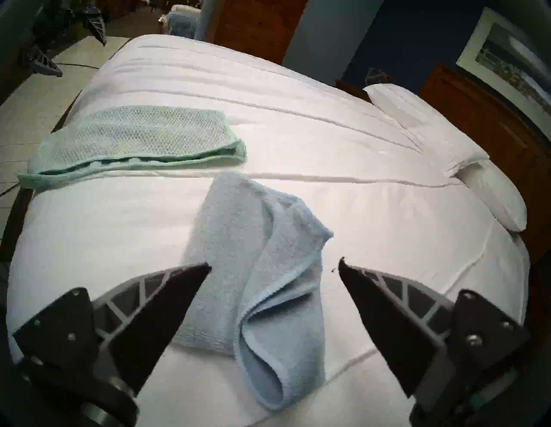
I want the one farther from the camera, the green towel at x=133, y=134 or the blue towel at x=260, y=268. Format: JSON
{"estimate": "green towel"}

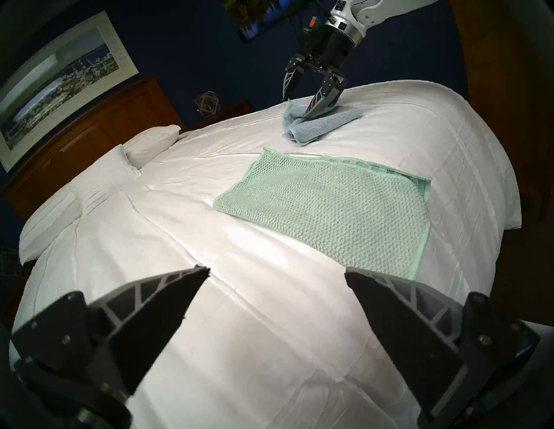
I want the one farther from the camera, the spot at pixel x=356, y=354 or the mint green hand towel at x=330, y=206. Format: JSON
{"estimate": "mint green hand towel at x=330, y=206"}

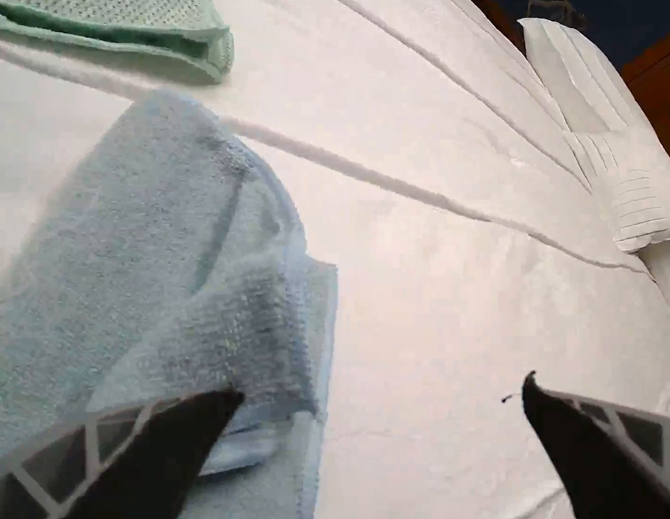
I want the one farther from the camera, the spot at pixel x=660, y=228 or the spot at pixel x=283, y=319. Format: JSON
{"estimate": "spot at pixel x=660, y=228"}

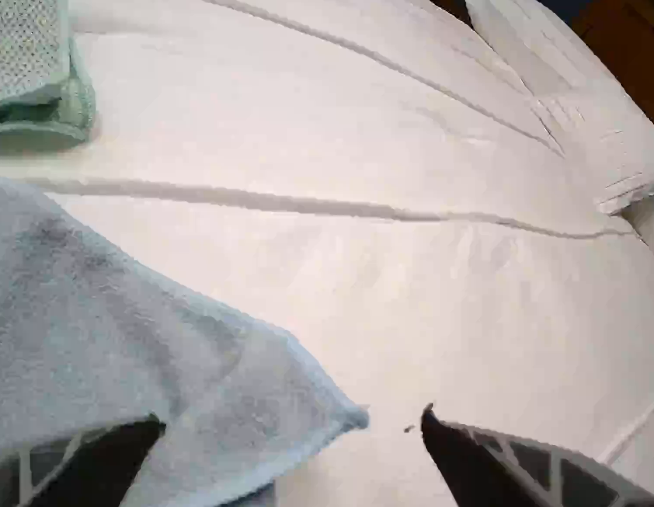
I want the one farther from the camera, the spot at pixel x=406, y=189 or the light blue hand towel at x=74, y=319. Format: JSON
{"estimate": "spot at pixel x=406, y=189"}

